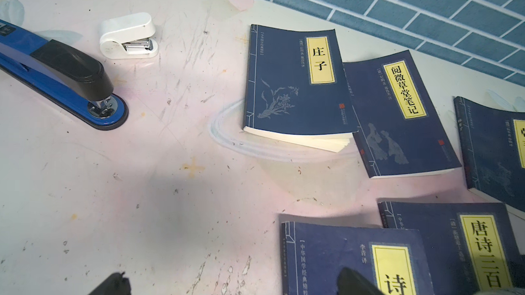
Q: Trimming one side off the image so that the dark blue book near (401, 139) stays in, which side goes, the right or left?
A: Left
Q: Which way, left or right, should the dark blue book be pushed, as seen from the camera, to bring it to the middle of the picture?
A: Left
